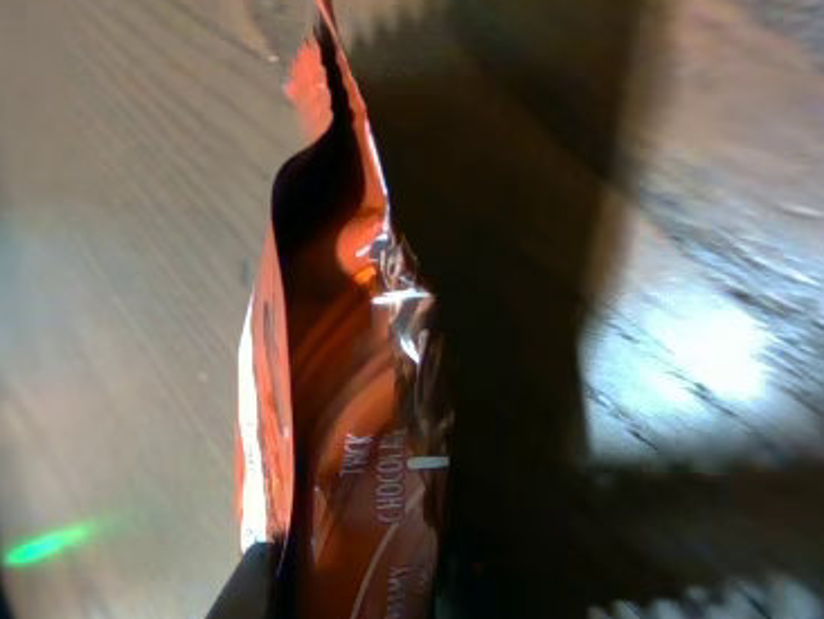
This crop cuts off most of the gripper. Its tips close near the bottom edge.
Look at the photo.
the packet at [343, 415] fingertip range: 32 millimeters
